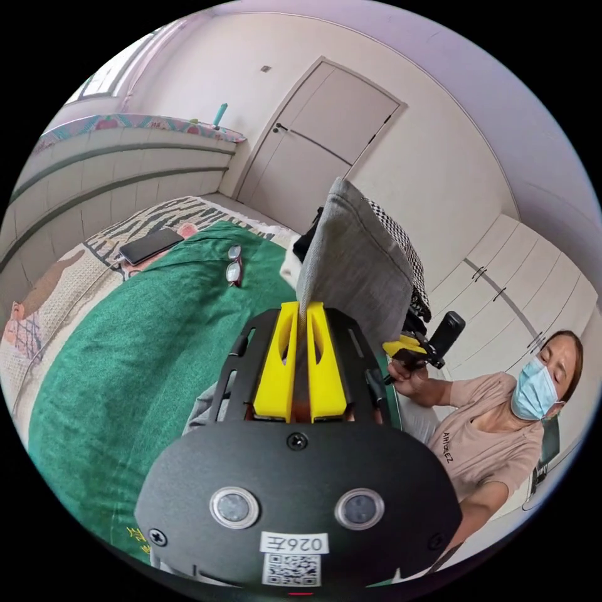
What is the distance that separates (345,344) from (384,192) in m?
2.594

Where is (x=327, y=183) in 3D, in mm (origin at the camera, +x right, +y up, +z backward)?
(295, 1483, -1848)

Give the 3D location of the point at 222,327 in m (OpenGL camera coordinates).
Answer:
(-0.175, -0.048, -0.361)

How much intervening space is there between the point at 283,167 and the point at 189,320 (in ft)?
7.205

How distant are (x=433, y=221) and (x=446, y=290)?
52.59 inches

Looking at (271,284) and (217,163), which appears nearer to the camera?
(271,284)

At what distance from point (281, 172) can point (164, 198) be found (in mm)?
1354

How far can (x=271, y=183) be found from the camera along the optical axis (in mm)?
1873

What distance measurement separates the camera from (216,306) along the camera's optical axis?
388mm

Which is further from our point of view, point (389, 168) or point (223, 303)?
point (389, 168)

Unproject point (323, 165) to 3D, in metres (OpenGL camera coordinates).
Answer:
(0.242, 1.646, -1.703)

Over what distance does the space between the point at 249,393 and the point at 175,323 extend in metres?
0.327

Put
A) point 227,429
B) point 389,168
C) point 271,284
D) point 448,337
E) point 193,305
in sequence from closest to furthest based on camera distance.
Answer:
1. point 227,429
2. point 448,337
3. point 193,305
4. point 271,284
5. point 389,168

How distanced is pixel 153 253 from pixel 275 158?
206.7 centimetres

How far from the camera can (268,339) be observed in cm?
9.0

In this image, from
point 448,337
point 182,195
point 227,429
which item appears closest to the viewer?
point 227,429

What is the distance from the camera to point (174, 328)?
0.290m

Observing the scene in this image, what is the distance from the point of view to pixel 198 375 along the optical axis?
267 millimetres

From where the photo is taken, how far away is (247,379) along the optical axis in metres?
0.071

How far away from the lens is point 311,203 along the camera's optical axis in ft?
6.689

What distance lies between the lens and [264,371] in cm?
7.5

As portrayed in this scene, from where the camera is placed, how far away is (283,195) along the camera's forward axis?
198.4 centimetres

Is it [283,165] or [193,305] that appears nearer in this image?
[193,305]
